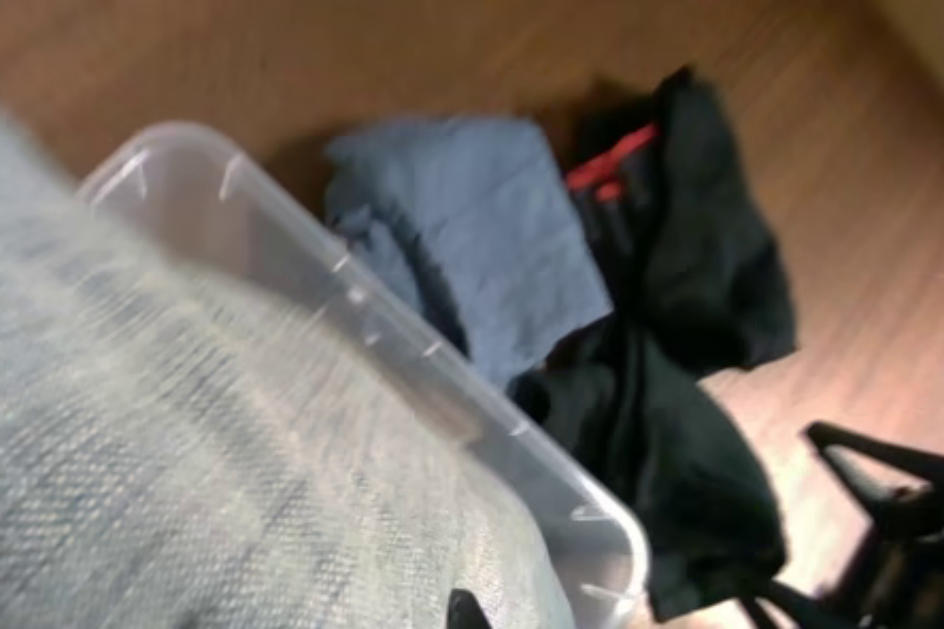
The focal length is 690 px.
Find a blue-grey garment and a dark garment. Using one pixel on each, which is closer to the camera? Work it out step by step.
Blue-grey garment: pixel (449, 211), depth: about 38.4 cm
Dark garment: pixel (615, 400), depth: about 42.5 cm
Compare the depths: 38.4 < 42.5
Closer to the camera: blue-grey garment
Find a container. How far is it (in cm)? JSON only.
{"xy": [181, 181], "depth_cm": 28.2}
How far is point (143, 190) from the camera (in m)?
0.27
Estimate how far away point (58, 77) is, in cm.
38.3
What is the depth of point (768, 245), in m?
0.47
